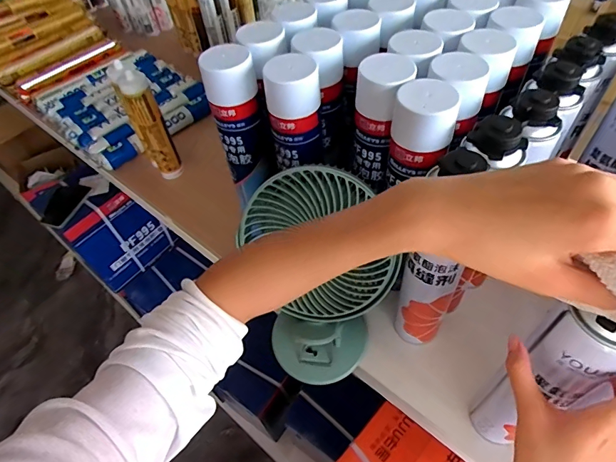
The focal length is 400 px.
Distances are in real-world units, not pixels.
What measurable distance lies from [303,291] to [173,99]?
78.8cm

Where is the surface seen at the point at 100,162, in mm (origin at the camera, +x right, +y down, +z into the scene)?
(-455, -151, 881)

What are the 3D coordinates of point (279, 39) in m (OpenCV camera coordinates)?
(-0.037, -0.243, 0.509)

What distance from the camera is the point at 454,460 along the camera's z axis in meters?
0.74

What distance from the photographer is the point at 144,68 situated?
1.04 m

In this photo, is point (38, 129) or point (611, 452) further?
point (38, 129)

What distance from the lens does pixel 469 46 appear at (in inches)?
18.32

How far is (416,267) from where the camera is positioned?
1.489 feet

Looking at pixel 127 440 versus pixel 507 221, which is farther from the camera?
pixel 127 440

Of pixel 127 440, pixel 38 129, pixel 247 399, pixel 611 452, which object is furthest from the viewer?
pixel 38 129

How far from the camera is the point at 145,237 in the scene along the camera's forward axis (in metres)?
1.36

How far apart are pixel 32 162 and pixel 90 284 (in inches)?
28.81

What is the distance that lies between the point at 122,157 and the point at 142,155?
0.139ft

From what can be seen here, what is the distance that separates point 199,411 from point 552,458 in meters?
0.26

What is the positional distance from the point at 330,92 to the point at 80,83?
2.703 feet

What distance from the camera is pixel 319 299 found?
535mm

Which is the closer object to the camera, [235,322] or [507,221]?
[507,221]

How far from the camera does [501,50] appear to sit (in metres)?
0.46

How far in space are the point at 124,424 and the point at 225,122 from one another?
371mm

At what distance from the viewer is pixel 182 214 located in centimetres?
108.5

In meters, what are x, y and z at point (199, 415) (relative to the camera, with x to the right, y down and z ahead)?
(-0.083, 0.141, 0.307)

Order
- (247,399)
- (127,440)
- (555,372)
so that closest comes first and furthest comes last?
(127,440) → (555,372) → (247,399)

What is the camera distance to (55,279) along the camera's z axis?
1885mm
